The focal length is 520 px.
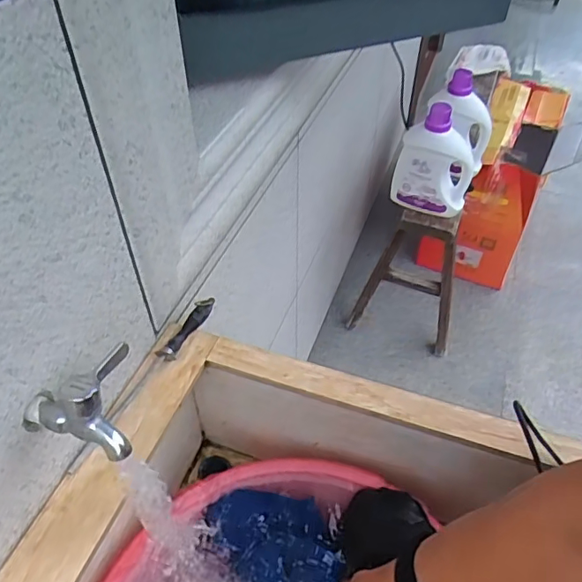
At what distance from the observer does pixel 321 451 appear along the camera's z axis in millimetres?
674

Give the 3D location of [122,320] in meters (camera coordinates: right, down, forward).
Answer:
(-0.177, 0.031, 0.545)

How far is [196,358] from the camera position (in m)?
0.61

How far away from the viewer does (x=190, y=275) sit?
653 mm

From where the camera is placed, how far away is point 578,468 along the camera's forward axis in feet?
1.12

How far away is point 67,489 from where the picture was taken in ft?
1.63

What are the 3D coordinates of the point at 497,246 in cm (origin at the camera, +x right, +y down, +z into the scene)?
(69.5, -15.0, 175.0)

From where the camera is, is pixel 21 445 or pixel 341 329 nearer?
pixel 21 445

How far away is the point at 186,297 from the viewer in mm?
671

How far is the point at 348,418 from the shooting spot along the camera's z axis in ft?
1.94

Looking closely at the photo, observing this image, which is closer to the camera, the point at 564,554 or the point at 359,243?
the point at 564,554

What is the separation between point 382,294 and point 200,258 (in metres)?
1.20

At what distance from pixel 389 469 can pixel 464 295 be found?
1.31 m

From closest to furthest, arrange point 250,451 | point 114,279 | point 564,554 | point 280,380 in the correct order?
point 564,554
point 114,279
point 280,380
point 250,451

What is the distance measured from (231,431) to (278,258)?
1.312 ft

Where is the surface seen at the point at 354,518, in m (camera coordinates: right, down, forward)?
(0.067, 0.240, 0.551)

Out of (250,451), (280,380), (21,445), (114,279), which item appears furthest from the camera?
(250,451)

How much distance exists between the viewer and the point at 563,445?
0.54 m

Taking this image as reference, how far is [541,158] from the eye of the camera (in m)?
1.65

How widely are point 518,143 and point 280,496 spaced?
5.015 feet

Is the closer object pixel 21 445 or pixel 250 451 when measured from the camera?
pixel 21 445

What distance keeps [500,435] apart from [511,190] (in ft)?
4.09

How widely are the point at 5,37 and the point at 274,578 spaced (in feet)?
1.67
